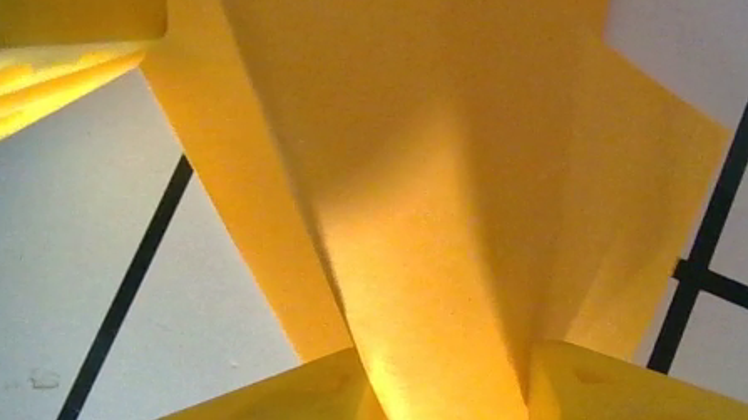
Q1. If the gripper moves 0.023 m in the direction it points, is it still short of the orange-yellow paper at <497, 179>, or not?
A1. Yes.

